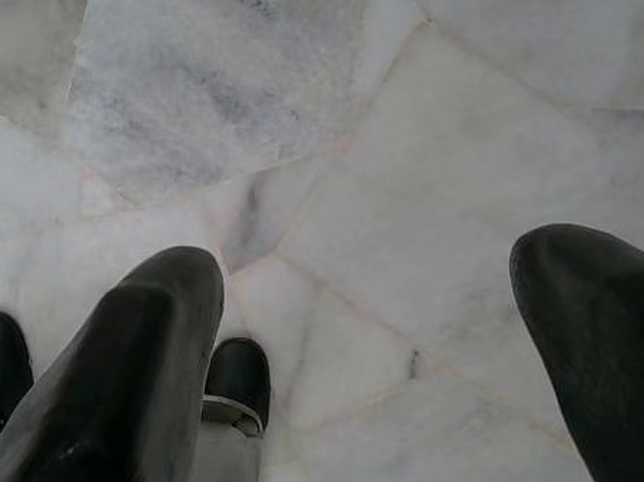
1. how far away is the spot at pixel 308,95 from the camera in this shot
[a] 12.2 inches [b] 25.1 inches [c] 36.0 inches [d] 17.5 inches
[b] 25.1 inches
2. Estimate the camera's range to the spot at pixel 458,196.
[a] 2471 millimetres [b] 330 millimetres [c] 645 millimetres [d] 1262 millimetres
[c] 645 millimetres
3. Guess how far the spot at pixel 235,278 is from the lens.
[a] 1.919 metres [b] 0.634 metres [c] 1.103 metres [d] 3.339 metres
[b] 0.634 metres
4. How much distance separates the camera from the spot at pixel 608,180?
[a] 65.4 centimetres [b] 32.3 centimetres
[a] 65.4 centimetres
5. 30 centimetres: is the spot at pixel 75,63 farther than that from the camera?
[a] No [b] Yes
[b] Yes
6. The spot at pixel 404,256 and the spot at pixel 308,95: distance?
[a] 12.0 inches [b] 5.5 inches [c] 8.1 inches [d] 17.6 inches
[c] 8.1 inches
